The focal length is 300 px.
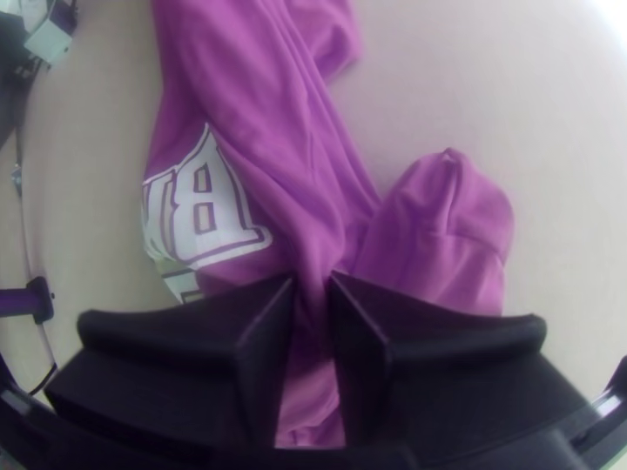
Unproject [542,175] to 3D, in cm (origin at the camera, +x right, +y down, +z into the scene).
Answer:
(15.9, -3.6, 16.0)

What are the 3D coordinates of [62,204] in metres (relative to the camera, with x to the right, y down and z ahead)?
(-0.244, -0.020, 0.214)

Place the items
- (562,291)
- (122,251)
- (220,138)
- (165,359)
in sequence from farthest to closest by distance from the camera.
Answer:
1. (122,251)
2. (562,291)
3. (220,138)
4. (165,359)

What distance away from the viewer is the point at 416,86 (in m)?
0.174

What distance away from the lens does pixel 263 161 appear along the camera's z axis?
121 mm

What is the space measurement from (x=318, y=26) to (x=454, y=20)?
0.374 ft

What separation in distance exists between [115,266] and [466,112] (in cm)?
28.4

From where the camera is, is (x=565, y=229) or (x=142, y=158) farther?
(x=142, y=158)

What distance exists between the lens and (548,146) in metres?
0.159

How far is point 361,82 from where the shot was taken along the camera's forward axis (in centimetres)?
17.9

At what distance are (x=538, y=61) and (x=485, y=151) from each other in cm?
11.0

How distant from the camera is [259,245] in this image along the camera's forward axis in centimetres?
11.2

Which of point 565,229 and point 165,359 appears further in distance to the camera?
point 565,229

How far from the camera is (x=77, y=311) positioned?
0.207 meters

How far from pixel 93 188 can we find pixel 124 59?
0.130m

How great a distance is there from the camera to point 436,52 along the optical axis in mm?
173

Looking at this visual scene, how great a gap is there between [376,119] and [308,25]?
7.9cm

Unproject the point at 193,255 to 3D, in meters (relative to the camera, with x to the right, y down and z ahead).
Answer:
(-0.048, 0.009, 0.114)

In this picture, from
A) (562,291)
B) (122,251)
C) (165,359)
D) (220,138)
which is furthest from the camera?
(122,251)

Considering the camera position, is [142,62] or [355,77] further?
[142,62]

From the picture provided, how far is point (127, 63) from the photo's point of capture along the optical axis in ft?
0.688

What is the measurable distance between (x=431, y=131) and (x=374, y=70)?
0.057 metres

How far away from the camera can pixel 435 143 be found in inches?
6.76
